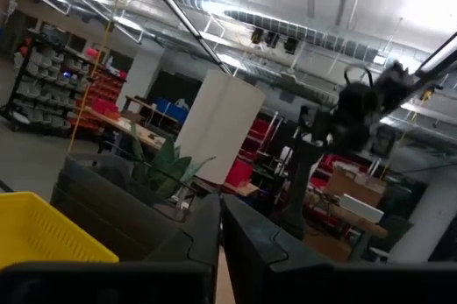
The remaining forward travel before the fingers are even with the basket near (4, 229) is 18.5 cm.
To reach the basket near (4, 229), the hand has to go left.
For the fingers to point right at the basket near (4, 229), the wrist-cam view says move down.
